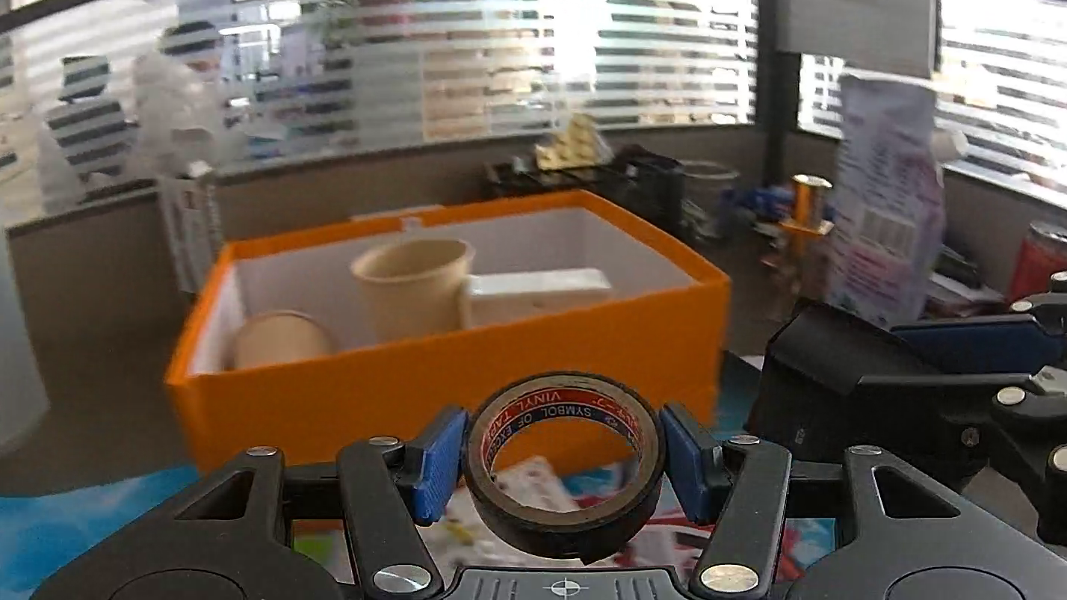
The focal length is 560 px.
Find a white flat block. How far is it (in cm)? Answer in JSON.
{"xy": [541, 291], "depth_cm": 31.3}
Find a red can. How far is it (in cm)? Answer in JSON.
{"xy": [1041, 258], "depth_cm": 34.6}
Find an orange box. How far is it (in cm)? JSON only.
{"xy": [447, 370], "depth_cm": 23.8}
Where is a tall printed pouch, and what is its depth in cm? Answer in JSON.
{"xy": [892, 205], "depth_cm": 33.4}
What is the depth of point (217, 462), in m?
0.21
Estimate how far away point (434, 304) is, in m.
0.32
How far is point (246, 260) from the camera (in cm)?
35.8
